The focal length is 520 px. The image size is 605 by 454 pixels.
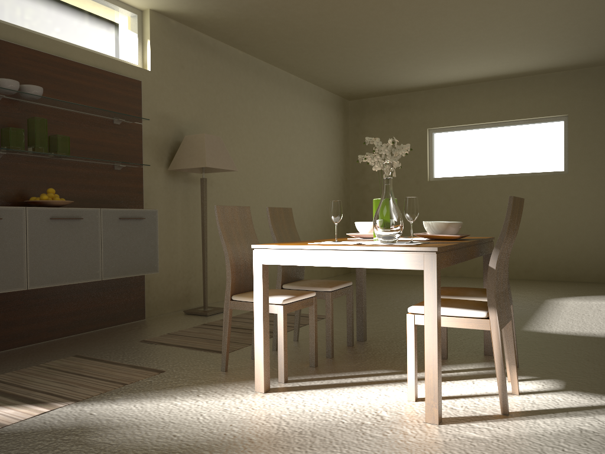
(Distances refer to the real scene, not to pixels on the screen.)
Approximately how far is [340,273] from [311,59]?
3.60m

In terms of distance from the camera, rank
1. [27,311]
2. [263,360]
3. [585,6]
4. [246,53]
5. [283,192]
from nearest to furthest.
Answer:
[263,360] → [27,311] → [585,6] → [246,53] → [283,192]

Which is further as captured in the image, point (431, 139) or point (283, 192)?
point (431, 139)

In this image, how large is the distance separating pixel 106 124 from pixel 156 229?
1.02m

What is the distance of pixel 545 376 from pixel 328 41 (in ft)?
14.5

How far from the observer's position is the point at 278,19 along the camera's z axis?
5.41 m

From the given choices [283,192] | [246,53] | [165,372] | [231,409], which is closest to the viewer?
[231,409]

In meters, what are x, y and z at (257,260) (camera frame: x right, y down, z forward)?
(-0.24, 0.18, 2.79)

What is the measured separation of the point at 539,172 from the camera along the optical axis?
7.71 m

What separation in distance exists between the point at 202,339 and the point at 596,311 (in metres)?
3.76

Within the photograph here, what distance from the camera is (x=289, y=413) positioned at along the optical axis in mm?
2492

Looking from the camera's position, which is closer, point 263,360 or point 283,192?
point 263,360

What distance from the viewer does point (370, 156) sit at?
3.02 meters

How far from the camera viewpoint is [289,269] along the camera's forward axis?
148 inches

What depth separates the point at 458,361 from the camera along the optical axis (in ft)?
11.0

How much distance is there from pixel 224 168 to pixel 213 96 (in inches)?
46.5

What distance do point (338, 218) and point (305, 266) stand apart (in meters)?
4.87

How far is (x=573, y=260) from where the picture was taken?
7427 mm

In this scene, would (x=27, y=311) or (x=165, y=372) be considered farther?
(x=27, y=311)

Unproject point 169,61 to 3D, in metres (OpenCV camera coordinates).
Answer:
(-1.35, -1.68, 5.33)

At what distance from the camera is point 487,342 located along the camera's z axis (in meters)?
3.50

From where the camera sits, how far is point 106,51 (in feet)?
15.7

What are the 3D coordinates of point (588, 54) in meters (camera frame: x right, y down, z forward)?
(3.66, -2.20, 6.70)
